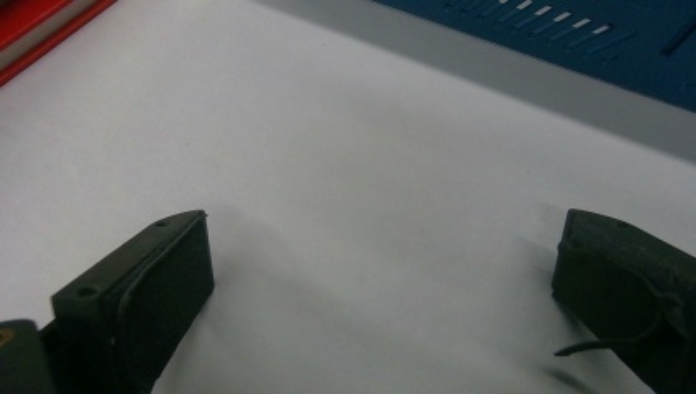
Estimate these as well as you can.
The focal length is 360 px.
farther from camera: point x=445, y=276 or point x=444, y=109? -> Point x=444, y=109
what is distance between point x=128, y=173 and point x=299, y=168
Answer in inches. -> 2 in
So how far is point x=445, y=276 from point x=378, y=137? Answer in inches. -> 2 in
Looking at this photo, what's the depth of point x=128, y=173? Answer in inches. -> 4 in
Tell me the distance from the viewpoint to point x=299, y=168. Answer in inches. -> 4 in
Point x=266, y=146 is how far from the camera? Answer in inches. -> 5 in
